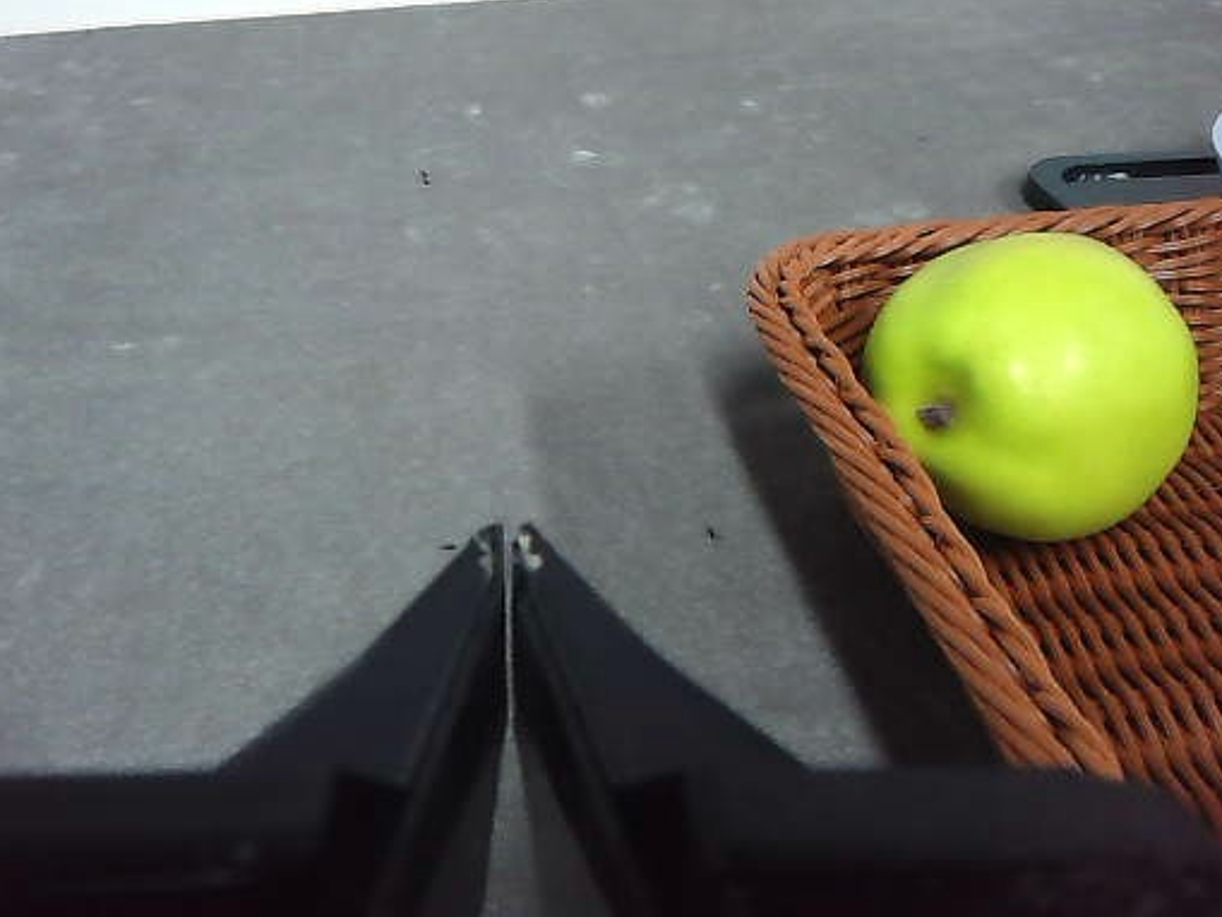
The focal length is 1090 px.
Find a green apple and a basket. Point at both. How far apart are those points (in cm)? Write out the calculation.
Green apple: at (1031, 363), depth ≈ 23.6 cm
Basket: at (1100, 651), depth ≈ 24.4 cm
Difference across the image ≈ 6.7 cm
Depth difference = 24.4 - 23.6 = 0.8 cm
Straight-line distance = √(difference across the image² + depth difference²) = √(6.7² + 0.8²) = 6.7 cm
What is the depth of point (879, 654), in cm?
26.2
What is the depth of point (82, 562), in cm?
30.0
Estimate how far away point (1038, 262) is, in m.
0.252
